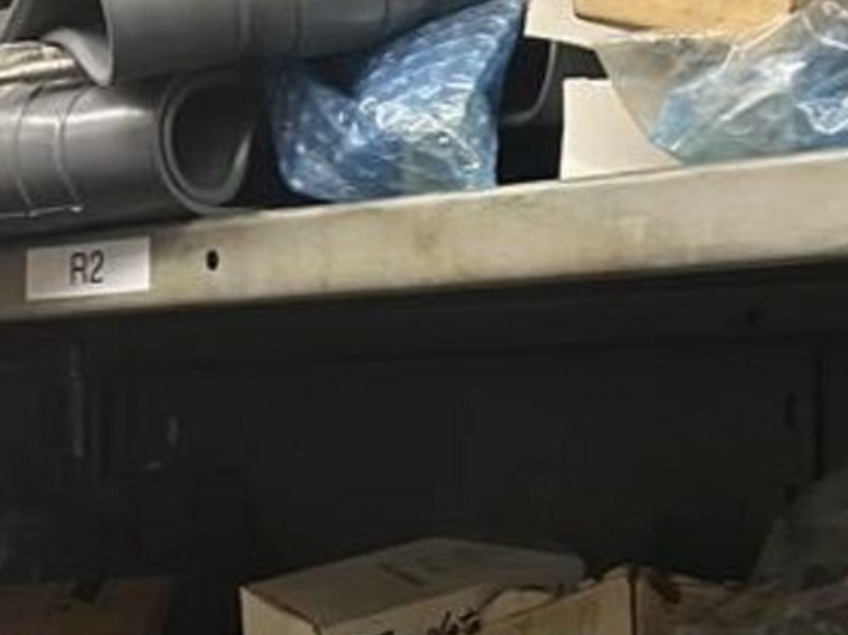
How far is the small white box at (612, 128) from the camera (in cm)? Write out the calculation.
Edges: (558, 160), (667, 160)
Physical size ≈ 4.7 cm
Size in pixels = 667 − 558 = 109 px
Focal length ≈ 2400 px
Distance = focal length × physical size / size in pixels = 2400 × 4.7 / 109 = 103.5 cm
